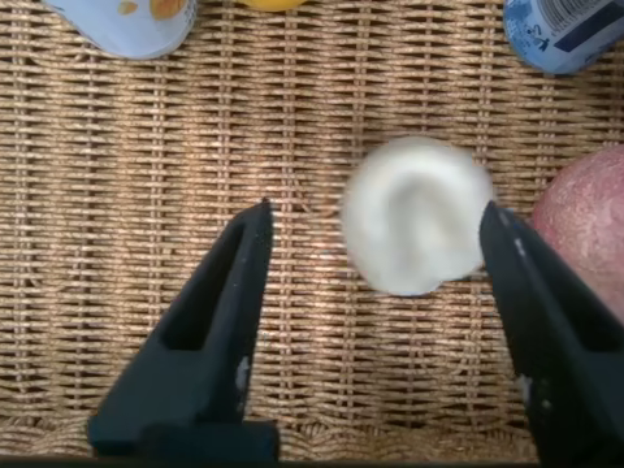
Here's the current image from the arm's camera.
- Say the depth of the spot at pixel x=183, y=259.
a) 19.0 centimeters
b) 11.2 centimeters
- a
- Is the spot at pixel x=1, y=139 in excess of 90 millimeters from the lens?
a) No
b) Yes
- b
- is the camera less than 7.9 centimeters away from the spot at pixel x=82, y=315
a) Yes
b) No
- b
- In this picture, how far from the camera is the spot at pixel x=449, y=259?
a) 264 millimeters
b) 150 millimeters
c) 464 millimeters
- b
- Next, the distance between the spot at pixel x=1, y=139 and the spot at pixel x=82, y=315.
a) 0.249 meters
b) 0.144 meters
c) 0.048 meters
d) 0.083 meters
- d
